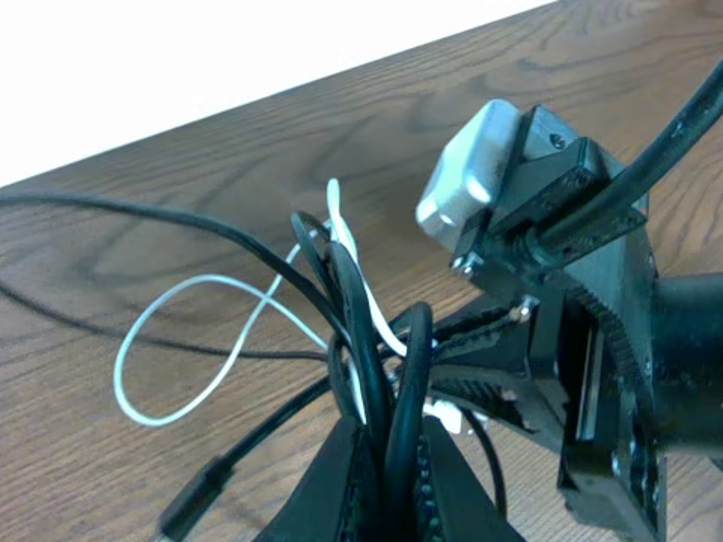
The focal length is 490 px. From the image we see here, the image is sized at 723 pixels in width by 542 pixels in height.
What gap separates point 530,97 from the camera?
0.54 m

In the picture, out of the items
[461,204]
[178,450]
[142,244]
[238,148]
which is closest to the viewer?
[461,204]

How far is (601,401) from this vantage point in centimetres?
13.0

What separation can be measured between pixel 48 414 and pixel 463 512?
37.9cm

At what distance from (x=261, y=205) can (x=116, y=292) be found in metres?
0.14

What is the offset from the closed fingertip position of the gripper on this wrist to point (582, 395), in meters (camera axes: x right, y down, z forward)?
(0.058, 0.001, 0.039)

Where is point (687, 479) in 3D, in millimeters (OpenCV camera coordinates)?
(270, 173, 385)

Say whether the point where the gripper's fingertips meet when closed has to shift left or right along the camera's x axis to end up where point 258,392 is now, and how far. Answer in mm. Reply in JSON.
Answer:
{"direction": "left", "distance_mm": 82}

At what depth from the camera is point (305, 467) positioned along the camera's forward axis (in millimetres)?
357

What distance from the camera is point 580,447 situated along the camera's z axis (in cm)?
12.5

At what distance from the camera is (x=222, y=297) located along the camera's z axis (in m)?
0.40

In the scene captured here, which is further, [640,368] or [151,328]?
[151,328]

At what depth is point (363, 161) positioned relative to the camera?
1.544 feet

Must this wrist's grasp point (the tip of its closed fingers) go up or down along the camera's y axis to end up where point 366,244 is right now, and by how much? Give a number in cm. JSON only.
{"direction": "up", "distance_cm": 5.7}

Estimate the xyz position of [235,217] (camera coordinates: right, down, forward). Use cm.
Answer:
(-10.8, -4.6, 43.1)

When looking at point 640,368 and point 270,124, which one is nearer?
point 640,368

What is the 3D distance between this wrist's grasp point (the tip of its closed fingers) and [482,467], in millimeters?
313

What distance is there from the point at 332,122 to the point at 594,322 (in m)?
0.39

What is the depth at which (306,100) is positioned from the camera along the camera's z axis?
1.614ft

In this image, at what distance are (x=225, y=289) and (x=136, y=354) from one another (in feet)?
0.26

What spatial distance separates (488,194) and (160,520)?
1.092 ft

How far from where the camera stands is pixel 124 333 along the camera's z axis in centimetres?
38.1

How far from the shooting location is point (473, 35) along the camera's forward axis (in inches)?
22.09

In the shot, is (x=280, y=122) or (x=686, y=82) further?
(x=686, y=82)

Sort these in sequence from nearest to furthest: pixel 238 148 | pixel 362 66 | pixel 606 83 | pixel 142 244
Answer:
pixel 142 244
pixel 238 148
pixel 362 66
pixel 606 83

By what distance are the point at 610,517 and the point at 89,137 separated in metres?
0.45

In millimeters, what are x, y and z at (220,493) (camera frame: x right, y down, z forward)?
(-98, 155, 345)
